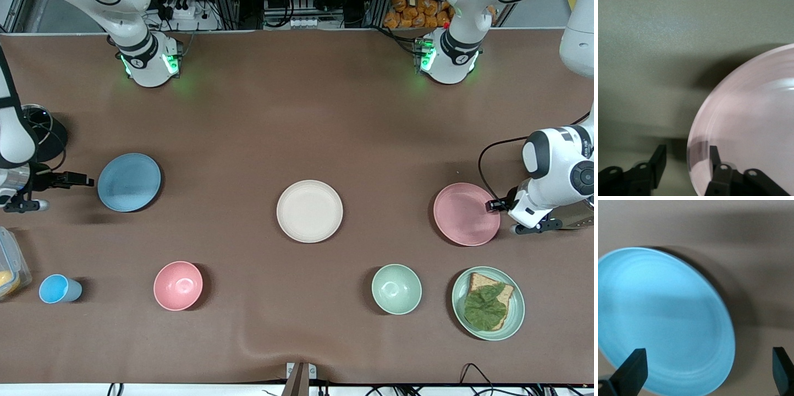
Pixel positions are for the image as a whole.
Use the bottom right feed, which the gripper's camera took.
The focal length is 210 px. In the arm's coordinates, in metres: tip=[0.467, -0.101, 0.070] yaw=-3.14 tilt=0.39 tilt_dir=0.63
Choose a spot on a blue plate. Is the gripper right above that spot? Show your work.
Blue plate: at (657, 322)
Going straight down, the gripper lands at: (736, 304)
Gap right in the picture ≈ -0.102 m
Gap up in the picture ≈ -0.039 m
Picture right, in the arm's axes = (cos(yaw), sin(yaw)) = (cos(-3.14), sin(-3.14)) = (-1.000, -0.002)
Picture up, in the arm's axes = (-sin(yaw), cos(yaw)) = (0.002, -1.000)
Move = gap right × picture right + gap up × picture up = -0.102 × (-1.000, -0.002) + (-0.039) × (0.002, -1.000) = (0.102, 0.039) m
Target = tip + move = (0.467, -0.101) + (0.102, 0.039) = (0.569, -0.062) m
Distance to move = √(0.102² + 0.039²) = 0.109 m
Lined up (within 0.02 m)? 0.109 ≥ 0.02, so no
